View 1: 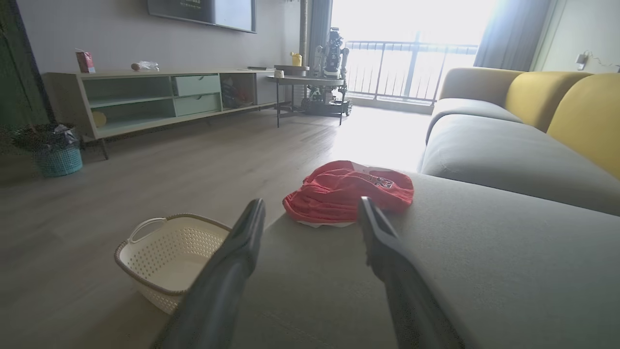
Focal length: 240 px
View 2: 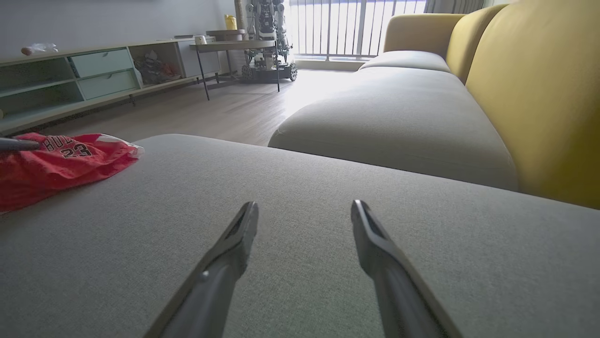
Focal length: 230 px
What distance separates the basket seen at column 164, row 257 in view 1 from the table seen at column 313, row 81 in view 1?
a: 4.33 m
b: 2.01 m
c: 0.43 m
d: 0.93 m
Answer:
b: 2.01 m
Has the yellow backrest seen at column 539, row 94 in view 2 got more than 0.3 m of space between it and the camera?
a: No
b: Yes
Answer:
b: Yes
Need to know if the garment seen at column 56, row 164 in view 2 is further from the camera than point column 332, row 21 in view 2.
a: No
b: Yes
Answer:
a: No
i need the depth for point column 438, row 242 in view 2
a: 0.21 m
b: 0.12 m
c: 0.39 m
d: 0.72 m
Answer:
a: 0.21 m
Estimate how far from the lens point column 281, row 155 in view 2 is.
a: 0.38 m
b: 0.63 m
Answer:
a: 0.38 m
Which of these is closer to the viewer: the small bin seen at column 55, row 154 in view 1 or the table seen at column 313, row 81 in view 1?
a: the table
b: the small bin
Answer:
b: the small bin
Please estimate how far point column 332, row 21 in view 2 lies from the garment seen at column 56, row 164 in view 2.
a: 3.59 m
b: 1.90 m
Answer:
a: 3.59 m
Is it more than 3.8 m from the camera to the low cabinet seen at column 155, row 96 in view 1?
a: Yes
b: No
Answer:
b: No
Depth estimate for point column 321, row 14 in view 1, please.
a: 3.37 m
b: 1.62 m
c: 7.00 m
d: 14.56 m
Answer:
a: 3.37 m
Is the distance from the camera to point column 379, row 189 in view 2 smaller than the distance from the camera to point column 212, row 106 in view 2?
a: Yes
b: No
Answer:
a: Yes
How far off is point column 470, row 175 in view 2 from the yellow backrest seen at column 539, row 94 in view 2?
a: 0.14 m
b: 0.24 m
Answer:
b: 0.24 m
